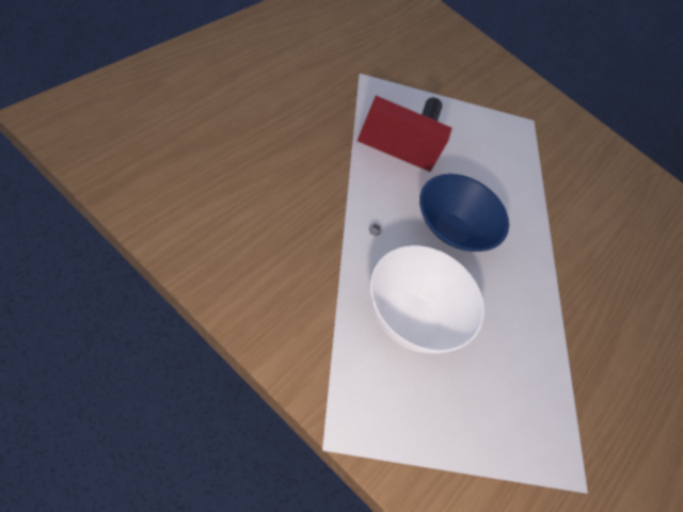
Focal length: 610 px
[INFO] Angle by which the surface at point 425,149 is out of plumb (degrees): 0
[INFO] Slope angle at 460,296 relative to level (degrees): 62
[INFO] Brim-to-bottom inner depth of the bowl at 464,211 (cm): 4.2
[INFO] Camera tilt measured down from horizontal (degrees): 53
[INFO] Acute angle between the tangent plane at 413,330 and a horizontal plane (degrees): 0
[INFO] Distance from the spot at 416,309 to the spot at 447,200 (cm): 19.1
